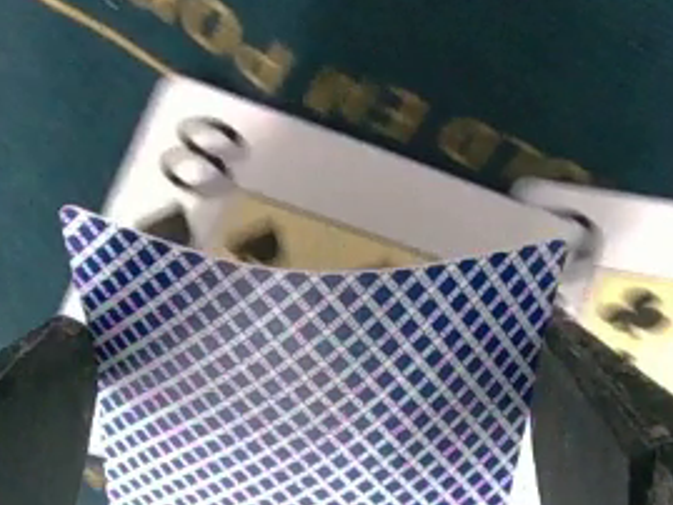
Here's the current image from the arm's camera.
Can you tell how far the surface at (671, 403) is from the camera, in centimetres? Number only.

11

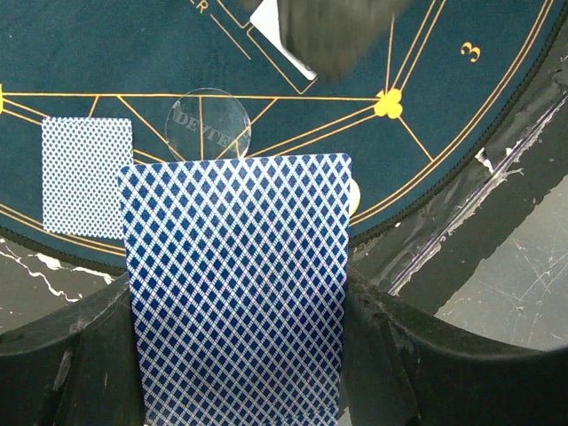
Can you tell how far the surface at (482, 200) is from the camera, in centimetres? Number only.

35

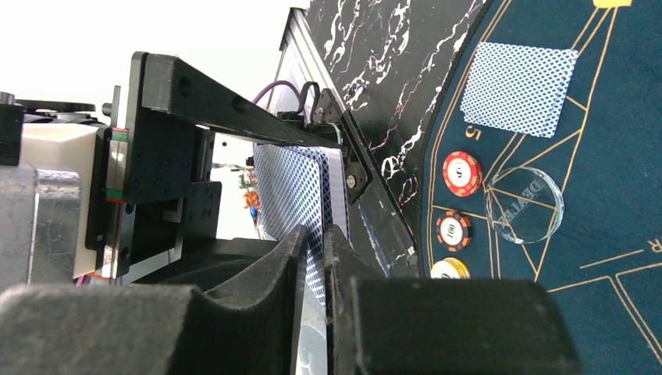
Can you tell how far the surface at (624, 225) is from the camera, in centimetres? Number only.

22

